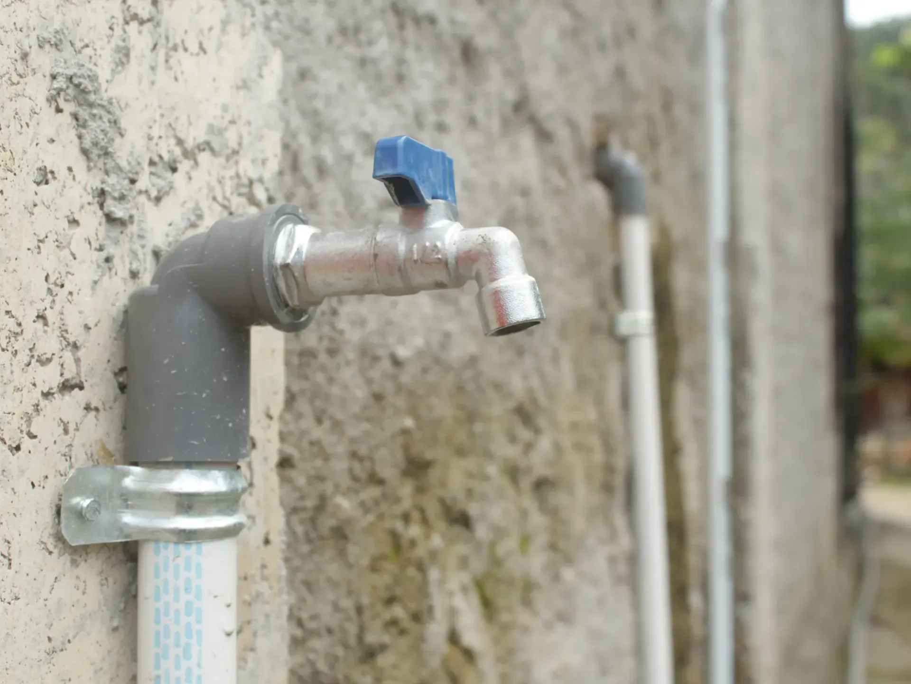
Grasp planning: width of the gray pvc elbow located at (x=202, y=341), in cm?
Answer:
About 3.2 cm.
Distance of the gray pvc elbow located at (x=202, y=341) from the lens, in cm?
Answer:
The gray pvc elbow located at (x=202, y=341) sits about 35.2 cm away.
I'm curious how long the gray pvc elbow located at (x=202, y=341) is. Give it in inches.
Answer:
2.6 in.
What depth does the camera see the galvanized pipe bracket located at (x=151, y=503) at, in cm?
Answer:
34.4 cm or so.
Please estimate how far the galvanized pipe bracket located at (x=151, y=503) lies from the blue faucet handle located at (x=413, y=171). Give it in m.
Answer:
roughly 0.105 m
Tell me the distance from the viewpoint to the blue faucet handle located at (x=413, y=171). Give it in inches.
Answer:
Around 13.2 in.
